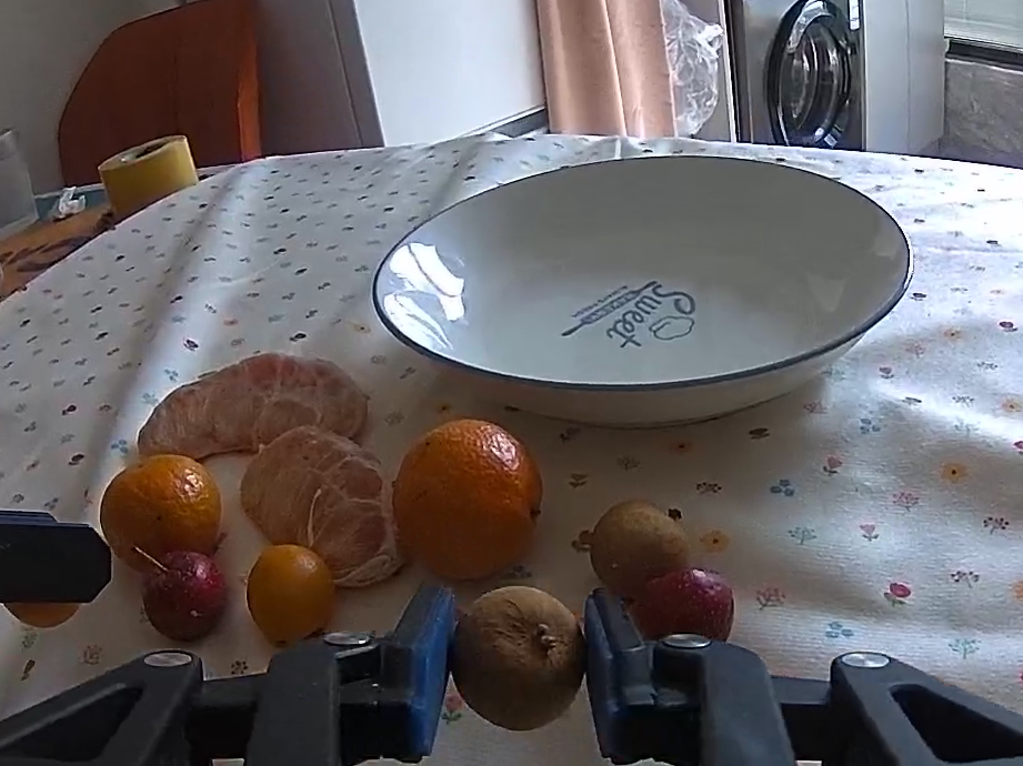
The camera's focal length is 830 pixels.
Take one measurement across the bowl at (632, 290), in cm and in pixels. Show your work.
Physical size ≈ 19.2 cm
Edges: (379, 314), (910, 269)
Size in the image = √((910 − 379)² + (314 − 269)²) = 533 px
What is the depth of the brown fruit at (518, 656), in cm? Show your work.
Physical size ≈ 2.2 cm
Edges: (503, 727), (533, 588)
Size in the image = √((533 − 503)² + (727 − 588)²) = 142 px
Depth = focal length × physical size / size in the image = 830 × 2.2 / 142 = 12.9 cm
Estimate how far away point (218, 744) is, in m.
0.084
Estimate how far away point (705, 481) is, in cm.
25.0
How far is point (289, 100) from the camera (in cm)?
118.8
